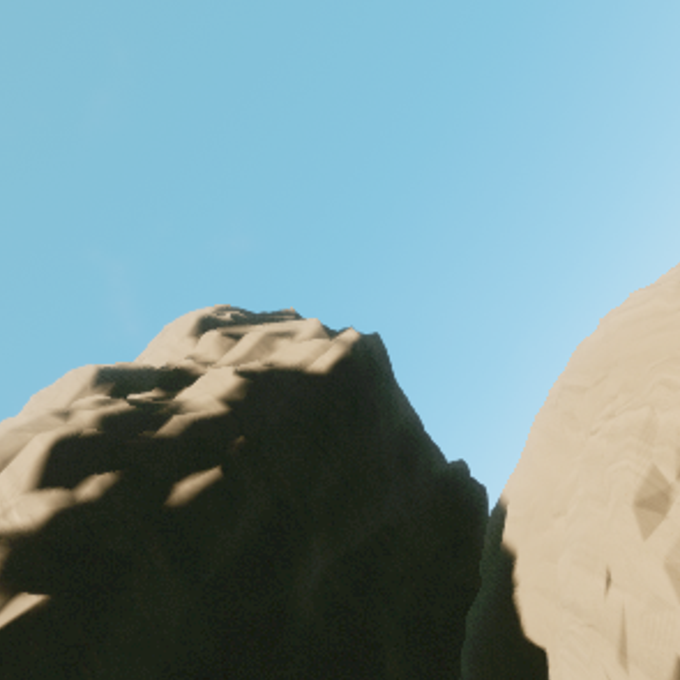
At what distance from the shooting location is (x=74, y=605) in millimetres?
22937

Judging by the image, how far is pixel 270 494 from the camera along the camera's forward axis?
28.8m

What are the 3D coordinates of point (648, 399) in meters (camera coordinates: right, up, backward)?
(7.93, -1.56, -17.77)

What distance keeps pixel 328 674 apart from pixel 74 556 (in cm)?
885

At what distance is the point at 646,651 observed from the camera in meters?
15.1

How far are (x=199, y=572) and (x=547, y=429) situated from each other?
1260 centimetres

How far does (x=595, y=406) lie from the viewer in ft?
68.7

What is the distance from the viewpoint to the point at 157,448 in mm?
30030

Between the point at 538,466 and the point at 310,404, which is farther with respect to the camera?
the point at 310,404

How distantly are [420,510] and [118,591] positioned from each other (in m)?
13.9

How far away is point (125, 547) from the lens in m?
26.0

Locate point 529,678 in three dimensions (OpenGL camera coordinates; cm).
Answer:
(539, -956, -2014)

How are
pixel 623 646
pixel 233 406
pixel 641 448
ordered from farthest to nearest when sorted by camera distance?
pixel 233 406 > pixel 641 448 > pixel 623 646

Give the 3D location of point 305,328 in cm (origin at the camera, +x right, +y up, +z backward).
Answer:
(-152, 57, -4028)

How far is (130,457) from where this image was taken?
29.6m

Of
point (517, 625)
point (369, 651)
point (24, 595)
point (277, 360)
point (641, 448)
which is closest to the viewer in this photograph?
point (641, 448)

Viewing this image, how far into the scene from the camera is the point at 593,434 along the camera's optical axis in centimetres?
2010

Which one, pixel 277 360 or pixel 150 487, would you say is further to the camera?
pixel 277 360

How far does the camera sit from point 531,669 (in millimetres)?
20097

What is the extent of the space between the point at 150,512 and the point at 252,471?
3923 millimetres

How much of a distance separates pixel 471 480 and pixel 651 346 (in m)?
16.8

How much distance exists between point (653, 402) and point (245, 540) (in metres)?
15.8
